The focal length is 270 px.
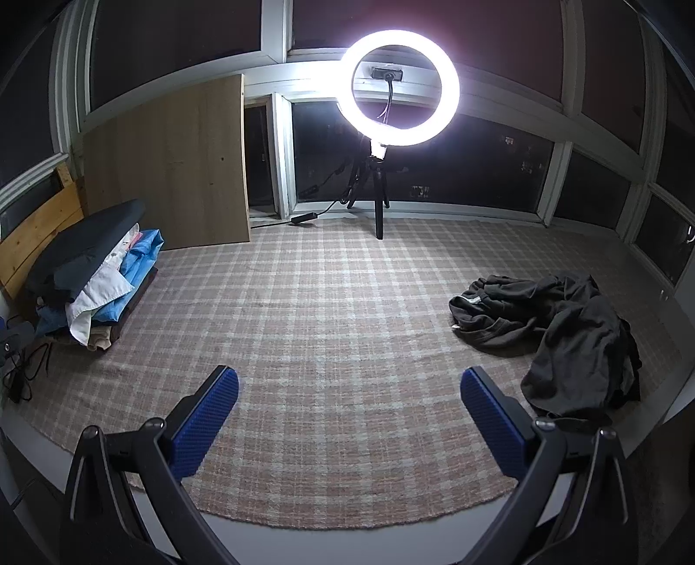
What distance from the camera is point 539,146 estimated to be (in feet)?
2.020

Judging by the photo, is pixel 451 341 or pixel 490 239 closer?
pixel 451 341

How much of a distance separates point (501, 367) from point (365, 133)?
0.509 m

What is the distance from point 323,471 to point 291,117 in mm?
734

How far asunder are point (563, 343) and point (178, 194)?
0.812 meters

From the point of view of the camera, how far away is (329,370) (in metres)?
0.346

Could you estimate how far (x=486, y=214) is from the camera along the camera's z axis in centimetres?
76.1

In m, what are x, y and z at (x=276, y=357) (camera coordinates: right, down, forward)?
(-0.098, 0.093, 0.356)

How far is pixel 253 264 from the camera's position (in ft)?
1.706

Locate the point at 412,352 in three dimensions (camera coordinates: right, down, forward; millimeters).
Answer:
(97, 91, 375)

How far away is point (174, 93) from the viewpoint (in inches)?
15.01

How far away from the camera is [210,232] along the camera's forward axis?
0.578m

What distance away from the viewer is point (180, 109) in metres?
0.409

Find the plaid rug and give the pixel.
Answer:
(347, 304)

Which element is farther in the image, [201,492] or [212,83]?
[212,83]

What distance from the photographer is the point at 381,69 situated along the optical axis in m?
0.447

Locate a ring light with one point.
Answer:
(399,84)

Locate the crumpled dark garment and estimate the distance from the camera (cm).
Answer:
(560, 330), 30.5 cm

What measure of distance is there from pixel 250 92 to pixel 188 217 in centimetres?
33.3

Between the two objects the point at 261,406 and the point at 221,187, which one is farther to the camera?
the point at 221,187
